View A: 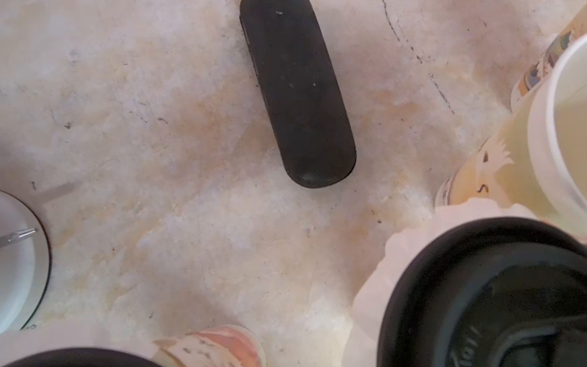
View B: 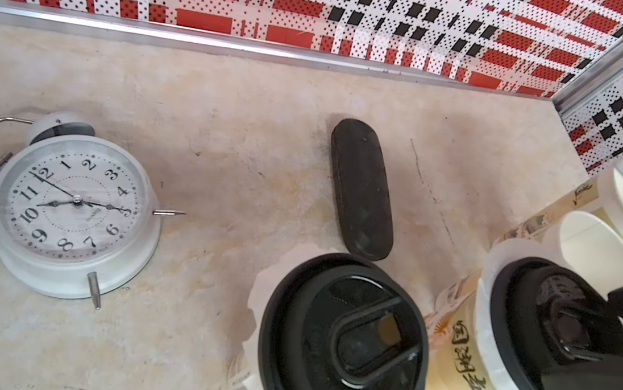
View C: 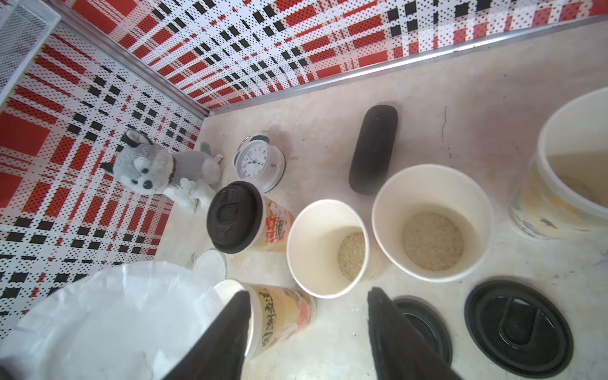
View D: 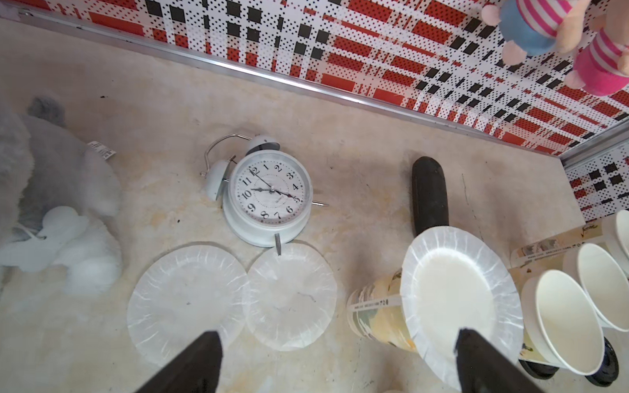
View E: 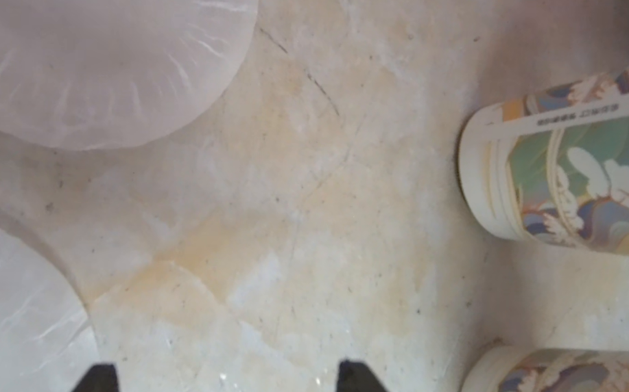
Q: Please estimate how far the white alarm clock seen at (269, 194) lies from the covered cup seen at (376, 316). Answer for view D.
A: 7.2 inches
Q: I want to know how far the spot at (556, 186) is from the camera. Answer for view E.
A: 7.8 inches
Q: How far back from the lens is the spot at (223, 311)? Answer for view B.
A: 13.4 inches
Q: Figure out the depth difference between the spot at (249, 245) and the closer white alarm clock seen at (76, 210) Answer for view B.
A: 3.3 inches
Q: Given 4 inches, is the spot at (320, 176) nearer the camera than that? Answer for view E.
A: no
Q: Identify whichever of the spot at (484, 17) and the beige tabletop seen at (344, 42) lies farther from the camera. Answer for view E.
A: the spot at (484, 17)
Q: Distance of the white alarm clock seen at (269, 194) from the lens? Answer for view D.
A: 13.3 inches
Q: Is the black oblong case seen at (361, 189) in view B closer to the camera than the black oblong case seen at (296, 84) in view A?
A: no
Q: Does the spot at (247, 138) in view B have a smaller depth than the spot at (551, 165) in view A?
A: no
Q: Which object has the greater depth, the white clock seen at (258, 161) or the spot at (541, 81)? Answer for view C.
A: the white clock seen at (258, 161)
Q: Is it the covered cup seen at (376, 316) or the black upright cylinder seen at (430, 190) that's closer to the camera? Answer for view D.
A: the covered cup
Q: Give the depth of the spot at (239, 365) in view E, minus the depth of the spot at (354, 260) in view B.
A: -1.1 inches
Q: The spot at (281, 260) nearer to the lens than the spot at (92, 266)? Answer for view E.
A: no
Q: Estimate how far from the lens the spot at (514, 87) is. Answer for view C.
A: 13.0 inches
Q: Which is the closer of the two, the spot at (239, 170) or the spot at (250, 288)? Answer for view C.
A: the spot at (250, 288)
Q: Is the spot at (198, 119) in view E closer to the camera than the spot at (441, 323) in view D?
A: yes
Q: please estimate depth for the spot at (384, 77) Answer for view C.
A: 17.9 inches
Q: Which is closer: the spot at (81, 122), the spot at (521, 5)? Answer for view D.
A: the spot at (521, 5)
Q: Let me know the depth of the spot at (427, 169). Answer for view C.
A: 7.5 inches
